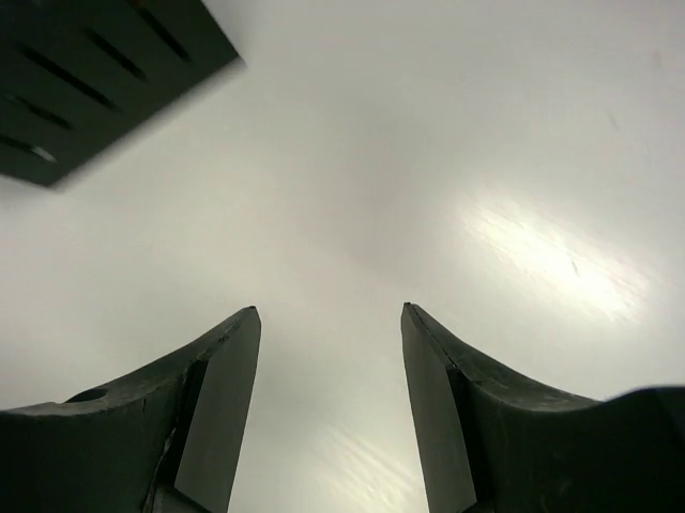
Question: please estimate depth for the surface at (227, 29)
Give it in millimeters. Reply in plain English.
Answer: Along the camera's viewing axis, the surface at (227, 29) is 323 mm out.

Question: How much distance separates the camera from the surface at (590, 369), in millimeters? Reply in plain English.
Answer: Measured from the camera, the surface at (590, 369) is 278 mm away.

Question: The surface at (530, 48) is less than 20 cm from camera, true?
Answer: nope

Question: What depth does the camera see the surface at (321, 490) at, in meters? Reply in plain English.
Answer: The surface at (321, 490) is at a depth of 0.294 m.

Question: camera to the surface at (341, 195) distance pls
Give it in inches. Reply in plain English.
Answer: Along the camera's viewing axis, the surface at (341, 195) is 12.0 in out.

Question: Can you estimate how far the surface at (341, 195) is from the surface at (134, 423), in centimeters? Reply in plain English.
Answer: In the real scene, the surface at (134, 423) and the surface at (341, 195) are separated by 25.5 cm, point to point.

